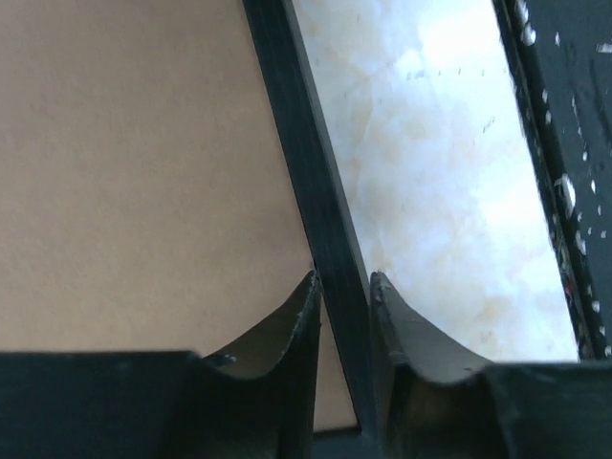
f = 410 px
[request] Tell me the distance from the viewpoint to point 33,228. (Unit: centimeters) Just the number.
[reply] 19.9
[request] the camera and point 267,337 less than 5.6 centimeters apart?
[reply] no
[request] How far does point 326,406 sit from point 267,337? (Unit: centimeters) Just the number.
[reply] 9.8
